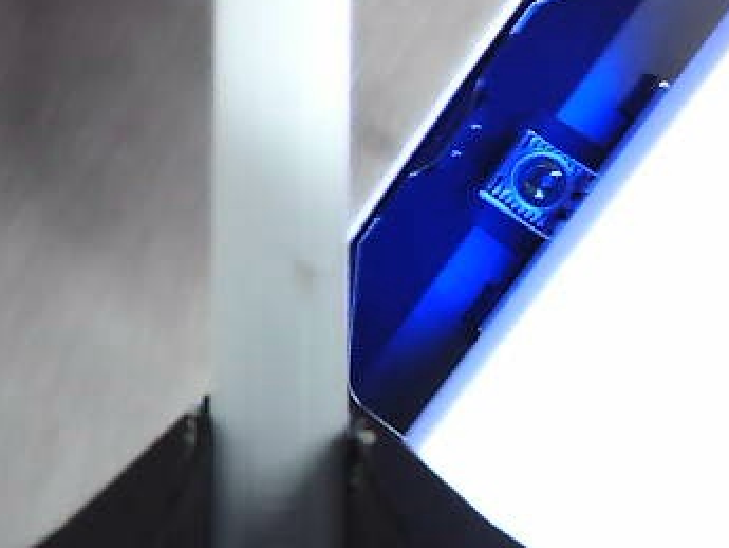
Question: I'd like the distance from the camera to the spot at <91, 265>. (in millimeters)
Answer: 246 millimeters

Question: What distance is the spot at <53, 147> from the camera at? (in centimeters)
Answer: 24.2 centimeters

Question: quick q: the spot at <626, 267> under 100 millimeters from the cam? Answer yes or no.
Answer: no

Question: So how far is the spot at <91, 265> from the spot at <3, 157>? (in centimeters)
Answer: 3.6 centimeters

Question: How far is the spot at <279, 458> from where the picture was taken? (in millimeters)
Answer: 116 millimeters

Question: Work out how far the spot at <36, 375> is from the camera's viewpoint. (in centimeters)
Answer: 24.9 centimeters

